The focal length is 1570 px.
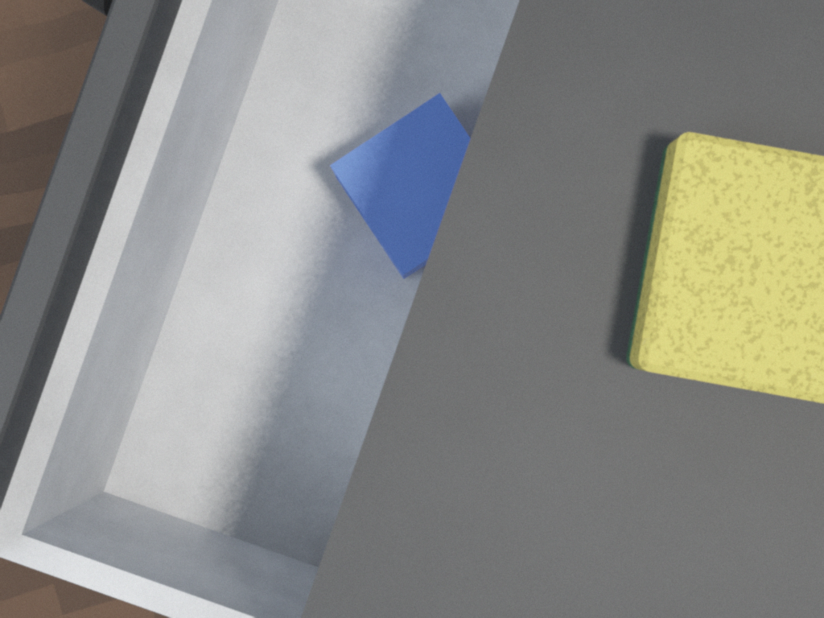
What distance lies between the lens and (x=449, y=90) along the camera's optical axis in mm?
574

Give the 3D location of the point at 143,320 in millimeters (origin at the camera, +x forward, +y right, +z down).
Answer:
(528, -91, 4)

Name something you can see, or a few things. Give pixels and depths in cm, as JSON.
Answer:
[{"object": "block", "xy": [406, 180], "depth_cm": 52.9}]

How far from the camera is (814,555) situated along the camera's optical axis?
1.337 ft

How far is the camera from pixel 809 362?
38.3 centimetres

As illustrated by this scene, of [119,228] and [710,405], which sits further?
[119,228]

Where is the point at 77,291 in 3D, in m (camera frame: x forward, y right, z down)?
(0.451, -0.096, -0.005)

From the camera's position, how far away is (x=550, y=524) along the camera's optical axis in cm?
40.8

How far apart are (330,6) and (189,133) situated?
0.352ft

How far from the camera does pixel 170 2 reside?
1.440ft

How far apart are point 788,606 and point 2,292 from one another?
1216mm

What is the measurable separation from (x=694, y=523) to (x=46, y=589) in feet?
3.94

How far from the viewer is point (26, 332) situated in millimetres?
423

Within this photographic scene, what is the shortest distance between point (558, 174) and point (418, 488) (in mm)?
90

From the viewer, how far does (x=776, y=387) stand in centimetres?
38.3

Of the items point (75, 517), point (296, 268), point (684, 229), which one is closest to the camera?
point (684, 229)

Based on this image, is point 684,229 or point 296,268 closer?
point 684,229

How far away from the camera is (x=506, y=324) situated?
40.8 centimetres
